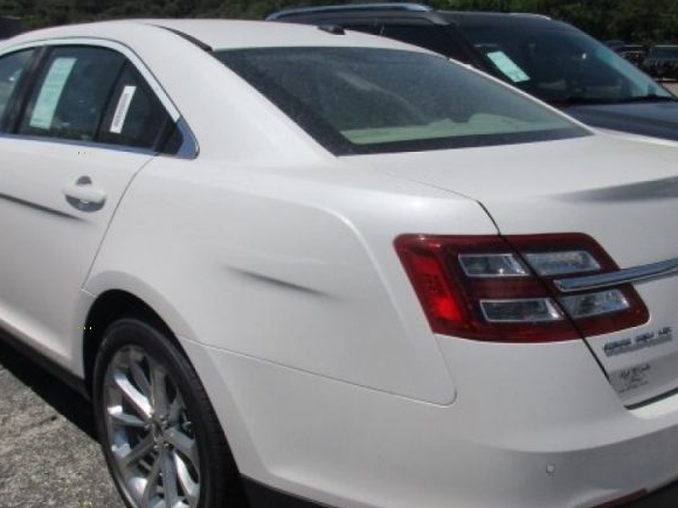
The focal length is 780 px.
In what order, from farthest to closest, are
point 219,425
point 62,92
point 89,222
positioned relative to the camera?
point 62,92 → point 89,222 → point 219,425

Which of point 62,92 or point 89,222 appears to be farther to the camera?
point 62,92

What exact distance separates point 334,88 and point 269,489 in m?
1.25

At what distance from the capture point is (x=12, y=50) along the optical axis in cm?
350

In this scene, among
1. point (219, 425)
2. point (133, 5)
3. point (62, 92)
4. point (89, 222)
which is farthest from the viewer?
point (133, 5)

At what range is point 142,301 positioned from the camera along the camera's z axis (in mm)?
2320

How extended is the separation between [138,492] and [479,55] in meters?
3.80

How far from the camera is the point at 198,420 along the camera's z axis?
6.99ft

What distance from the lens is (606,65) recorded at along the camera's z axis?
5678 millimetres

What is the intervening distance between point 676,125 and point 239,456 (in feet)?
11.5

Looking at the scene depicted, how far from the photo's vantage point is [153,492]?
2.47 m

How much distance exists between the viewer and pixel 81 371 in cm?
272

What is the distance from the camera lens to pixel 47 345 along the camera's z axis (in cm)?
288

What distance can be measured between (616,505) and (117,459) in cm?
160

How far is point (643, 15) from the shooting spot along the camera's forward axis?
217 feet

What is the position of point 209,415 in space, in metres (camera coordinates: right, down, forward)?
(-0.35, 0.44, 2.10)

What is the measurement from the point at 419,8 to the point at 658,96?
181 centimetres

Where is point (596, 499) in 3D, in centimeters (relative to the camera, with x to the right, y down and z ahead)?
(56, 54, 172)

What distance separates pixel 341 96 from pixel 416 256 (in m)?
0.93

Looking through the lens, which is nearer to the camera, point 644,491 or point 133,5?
point 644,491

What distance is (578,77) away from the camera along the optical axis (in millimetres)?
5503

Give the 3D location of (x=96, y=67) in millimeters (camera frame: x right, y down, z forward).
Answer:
(-899, -693, 2879)
